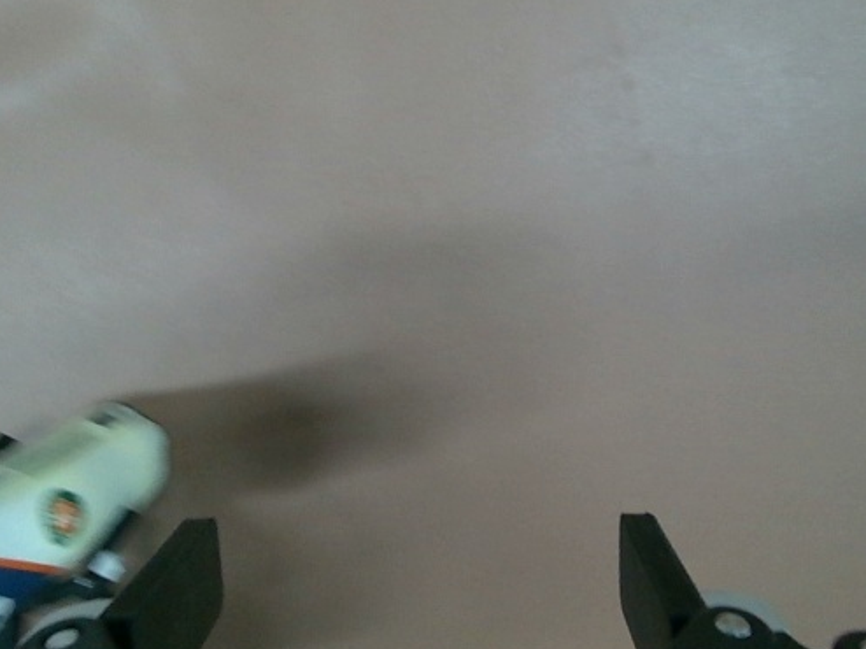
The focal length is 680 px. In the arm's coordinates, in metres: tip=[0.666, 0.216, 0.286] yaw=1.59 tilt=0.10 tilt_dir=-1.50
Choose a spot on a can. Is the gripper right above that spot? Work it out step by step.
Can: pixel (41, 497)
Spot straight below the gripper: (488, 317)
Offset right in the picture ~ -0.224 m
Offset up in the picture ~ -0.072 m
Picture right, in the arm's axes = (cos(yaw), sin(yaw)) = (cos(1.59), sin(1.59)) = (-0.019, 1.000)
Picture up, in the arm's axes = (-sin(yaw), cos(yaw)) = (-1.000, -0.019)
Move = offset right * picture right + offset up * picture up = -0.224 * (-0.019, 1.000) + (-0.072) * (-1.000, -0.019) = (0.076, -0.223) m
Goal = tip + move = (0.666, 0.216) + (0.076, -0.223) = (0.742, -0.007) m
Distance to move = sqrt(0.076**2 + (-0.223)**2) = 0.236 m
Lined up (within 0.02 m)? 0.236 >= 0.02, so no
